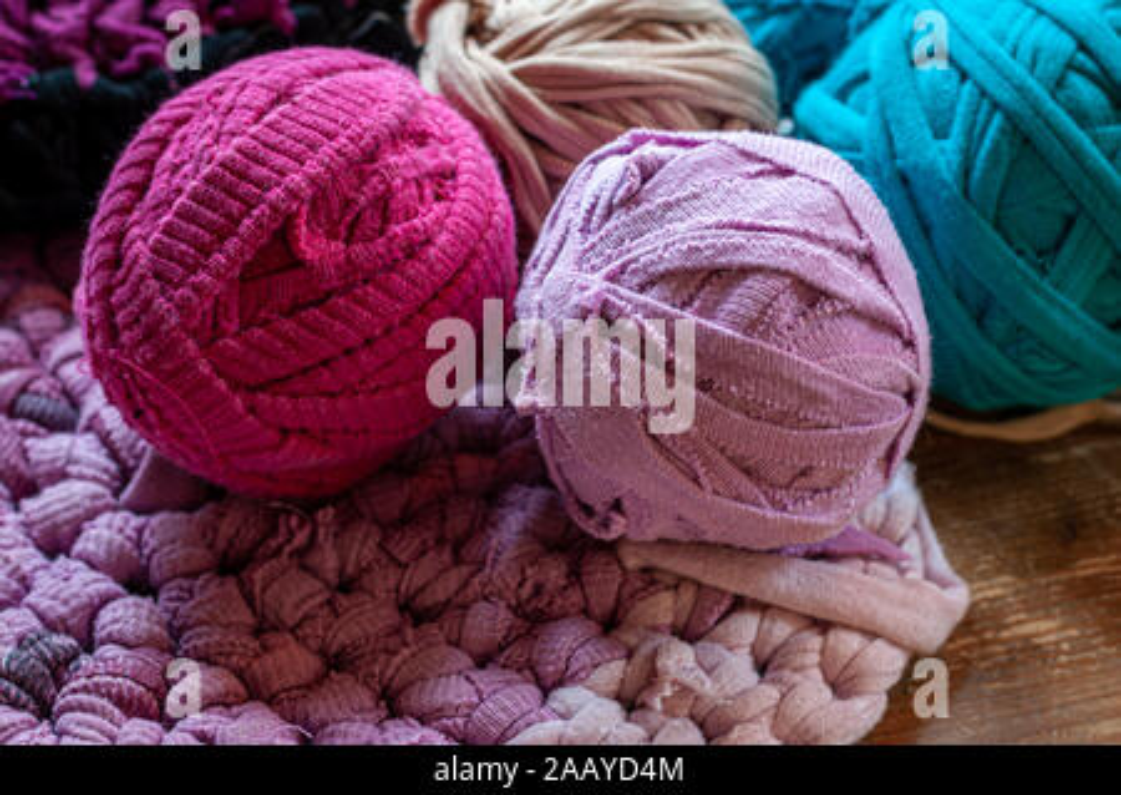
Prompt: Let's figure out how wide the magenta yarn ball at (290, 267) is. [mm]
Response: 100 mm

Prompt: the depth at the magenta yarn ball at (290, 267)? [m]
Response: It's about 0.395 m away.

